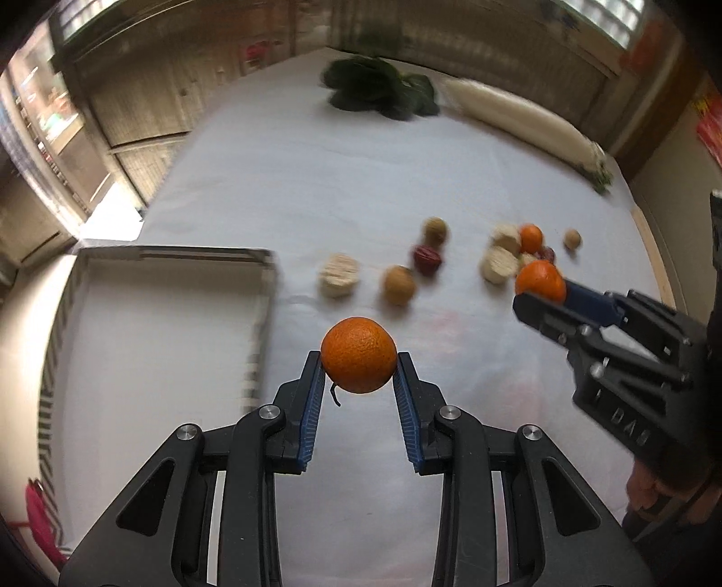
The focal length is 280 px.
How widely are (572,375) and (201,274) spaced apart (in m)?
0.339

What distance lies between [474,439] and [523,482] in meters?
0.021

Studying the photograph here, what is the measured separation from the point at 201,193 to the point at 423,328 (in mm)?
252

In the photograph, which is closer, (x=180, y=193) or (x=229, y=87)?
(x=180, y=193)

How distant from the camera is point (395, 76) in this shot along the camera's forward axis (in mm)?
279

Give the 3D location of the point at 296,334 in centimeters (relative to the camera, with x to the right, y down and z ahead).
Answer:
(-4.4, 2.8, 19.4)

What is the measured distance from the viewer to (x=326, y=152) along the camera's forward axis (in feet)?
0.907

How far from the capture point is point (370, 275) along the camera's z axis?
0.218 m

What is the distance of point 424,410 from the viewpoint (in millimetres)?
82

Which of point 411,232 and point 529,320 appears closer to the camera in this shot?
point 529,320

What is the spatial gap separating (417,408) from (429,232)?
169mm

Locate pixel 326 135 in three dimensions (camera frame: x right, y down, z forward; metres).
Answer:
(-0.036, -0.188, 0.290)

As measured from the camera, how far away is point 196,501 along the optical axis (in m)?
0.049

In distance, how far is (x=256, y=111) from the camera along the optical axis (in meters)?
0.312

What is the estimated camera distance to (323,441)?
16.5cm

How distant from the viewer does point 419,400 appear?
8.7cm

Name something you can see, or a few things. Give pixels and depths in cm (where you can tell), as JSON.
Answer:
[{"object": "long white radish", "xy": [519, 118], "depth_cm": 30.2}, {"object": "tray", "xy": [68, 289]}]
